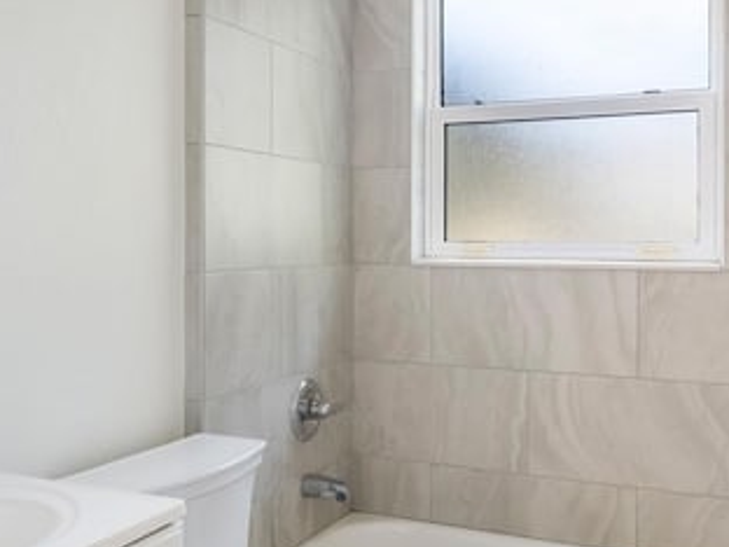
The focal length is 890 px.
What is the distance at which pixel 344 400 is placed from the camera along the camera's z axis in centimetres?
281

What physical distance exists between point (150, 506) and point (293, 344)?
3.79 ft

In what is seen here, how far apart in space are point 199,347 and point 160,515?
80 cm

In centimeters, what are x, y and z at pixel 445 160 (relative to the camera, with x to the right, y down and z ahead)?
(26, -36, 286)

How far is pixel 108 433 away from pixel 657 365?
4.87 feet

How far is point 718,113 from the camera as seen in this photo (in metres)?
2.46

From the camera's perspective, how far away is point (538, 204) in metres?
2.73

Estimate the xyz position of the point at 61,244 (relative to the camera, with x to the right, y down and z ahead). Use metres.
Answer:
(-0.61, -0.06, 1.82)

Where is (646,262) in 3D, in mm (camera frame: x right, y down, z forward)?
(796, -27, 2517)

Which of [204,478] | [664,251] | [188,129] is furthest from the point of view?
[664,251]

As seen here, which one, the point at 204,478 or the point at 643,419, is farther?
the point at 643,419

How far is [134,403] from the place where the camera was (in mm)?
2009

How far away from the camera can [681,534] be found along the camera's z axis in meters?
2.45

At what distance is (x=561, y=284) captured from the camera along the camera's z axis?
2.59 m

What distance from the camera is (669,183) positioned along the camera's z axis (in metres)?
2.57

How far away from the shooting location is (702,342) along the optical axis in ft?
7.96

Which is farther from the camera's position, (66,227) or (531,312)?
(531,312)

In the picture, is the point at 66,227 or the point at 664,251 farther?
the point at 664,251

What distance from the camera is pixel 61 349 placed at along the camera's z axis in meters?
1.82

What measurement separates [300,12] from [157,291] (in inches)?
37.6

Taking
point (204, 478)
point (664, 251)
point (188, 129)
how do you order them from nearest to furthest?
point (204, 478)
point (188, 129)
point (664, 251)

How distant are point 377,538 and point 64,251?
1.38m

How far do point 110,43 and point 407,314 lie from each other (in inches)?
49.0
